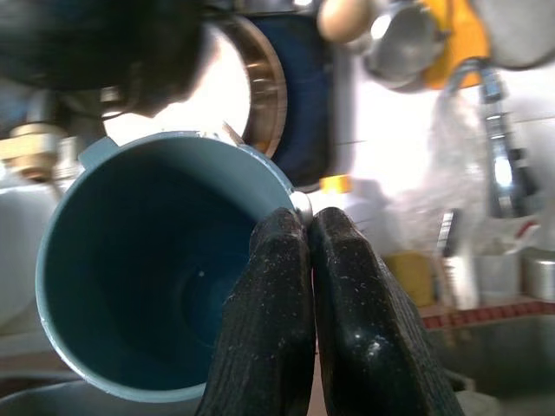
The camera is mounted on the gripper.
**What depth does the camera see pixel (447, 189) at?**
0.480m

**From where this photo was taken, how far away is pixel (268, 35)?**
0.482m

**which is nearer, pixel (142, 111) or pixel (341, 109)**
Pixel (142, 111)

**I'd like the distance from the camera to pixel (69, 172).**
0.367m

